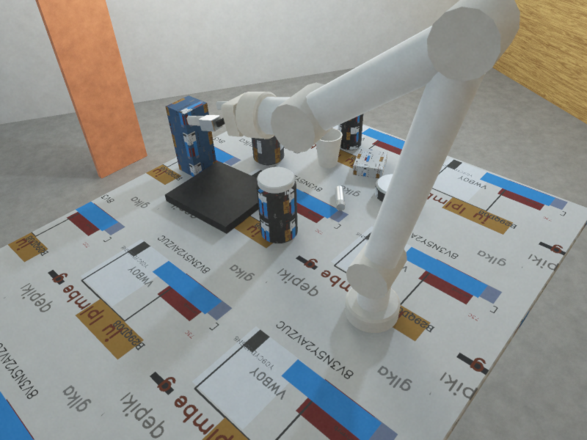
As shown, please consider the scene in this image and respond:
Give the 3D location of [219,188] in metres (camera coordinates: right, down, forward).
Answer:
(-0.180, -0.075, 1.136)

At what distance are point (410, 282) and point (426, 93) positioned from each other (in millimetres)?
463

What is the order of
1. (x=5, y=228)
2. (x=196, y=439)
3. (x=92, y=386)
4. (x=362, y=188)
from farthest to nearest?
(x=5, y=228) → (x=362, y=188) → (x=92, y=386) → (x=196, y=439)

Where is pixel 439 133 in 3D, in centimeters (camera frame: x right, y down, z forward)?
(17.4, -10.2, 55.8)

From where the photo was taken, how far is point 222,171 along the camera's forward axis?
1192mm

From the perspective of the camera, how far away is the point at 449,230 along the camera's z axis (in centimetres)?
102.7

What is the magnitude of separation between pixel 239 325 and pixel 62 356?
0.306 m

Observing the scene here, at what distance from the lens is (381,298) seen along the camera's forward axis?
76.2 cm

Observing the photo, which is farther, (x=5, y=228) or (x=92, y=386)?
(x=5, y=228)

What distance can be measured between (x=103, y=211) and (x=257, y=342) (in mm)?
541

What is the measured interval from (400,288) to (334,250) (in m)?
0.163

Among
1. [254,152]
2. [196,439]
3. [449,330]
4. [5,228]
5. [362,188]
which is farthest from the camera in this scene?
[5,228]

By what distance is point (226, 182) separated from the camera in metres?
1.154

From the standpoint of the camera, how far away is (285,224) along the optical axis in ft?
3.193

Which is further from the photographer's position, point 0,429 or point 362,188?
point 362,188

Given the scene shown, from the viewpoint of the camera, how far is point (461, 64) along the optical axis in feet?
1.591

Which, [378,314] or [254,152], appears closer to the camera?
[378,314]

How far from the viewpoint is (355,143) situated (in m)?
1.275

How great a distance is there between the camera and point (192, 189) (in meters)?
1.137

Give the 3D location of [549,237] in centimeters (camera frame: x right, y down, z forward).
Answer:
(54.5, 3.7, 100.2)

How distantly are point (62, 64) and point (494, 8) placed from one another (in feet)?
7.765

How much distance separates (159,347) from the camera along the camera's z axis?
81.7 centimetres
